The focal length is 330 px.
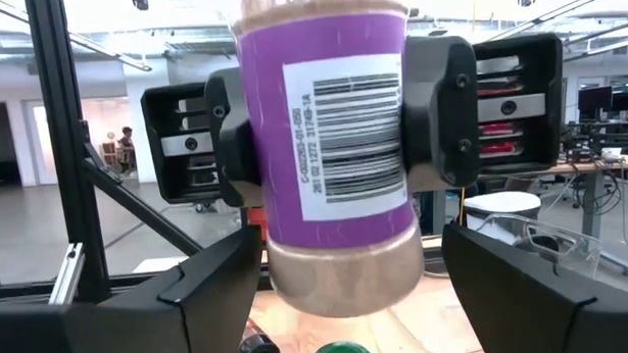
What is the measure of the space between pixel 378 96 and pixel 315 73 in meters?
0.015

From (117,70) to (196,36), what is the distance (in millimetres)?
1253

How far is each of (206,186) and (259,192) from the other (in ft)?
0.293

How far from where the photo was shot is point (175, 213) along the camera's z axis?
12.954 feet

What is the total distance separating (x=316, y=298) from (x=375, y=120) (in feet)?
0.152

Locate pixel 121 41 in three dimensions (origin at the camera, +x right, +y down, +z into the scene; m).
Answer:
(-2.562, -1.794, 4.394)

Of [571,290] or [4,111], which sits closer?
[571,290]

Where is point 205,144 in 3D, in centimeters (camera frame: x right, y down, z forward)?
(-5.2, -1.5, 16.0)

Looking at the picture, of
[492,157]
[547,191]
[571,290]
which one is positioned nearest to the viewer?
[571,290]

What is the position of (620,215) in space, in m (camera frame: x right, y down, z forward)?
(3.022, 0.388, 3.169)

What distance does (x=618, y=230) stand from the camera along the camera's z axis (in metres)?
2.864

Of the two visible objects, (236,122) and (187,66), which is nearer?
(236,122)

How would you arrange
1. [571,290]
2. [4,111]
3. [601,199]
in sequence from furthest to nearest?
1. [4,111]
2. [601,199]
3. [571,290]

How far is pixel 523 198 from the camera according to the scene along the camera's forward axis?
2.013 m

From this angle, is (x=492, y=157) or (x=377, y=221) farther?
(x=492, y=157)

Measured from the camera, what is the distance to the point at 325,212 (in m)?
0.078

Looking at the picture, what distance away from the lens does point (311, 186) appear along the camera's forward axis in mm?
77

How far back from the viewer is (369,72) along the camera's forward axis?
0.234 ft

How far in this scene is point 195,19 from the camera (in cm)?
403.2

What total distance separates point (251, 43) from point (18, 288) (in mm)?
729

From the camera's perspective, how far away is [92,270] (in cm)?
52.4

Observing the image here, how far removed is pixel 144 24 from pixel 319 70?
4.781 metres

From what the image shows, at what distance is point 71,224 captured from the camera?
20.02 inches
